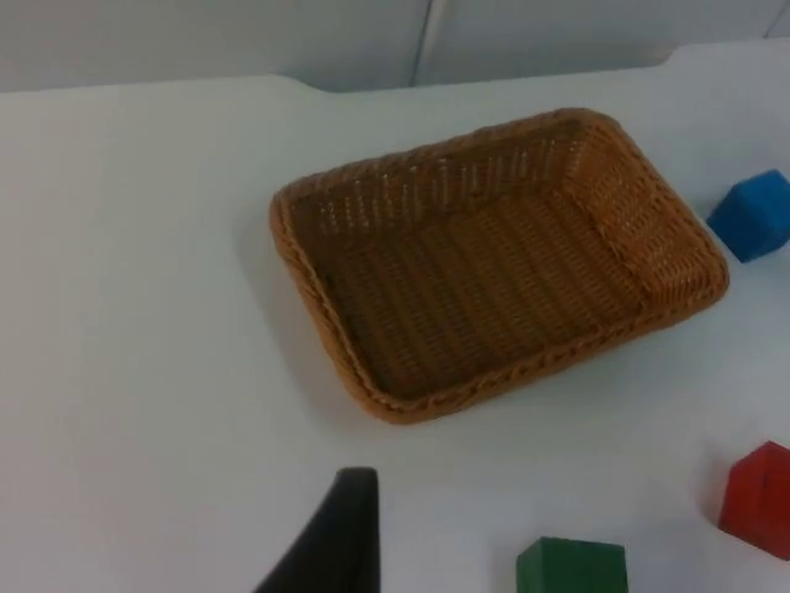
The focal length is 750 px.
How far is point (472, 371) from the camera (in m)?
0.525
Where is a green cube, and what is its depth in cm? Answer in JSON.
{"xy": [570, 567], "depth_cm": 42.4}
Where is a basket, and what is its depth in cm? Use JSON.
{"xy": [494, 264], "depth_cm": 57.7}
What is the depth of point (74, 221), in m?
0.549
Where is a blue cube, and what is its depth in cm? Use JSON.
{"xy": [756, 216], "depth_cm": 60.8}
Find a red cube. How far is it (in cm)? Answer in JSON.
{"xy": [759, 498], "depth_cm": 46.9}
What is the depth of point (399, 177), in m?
0.550
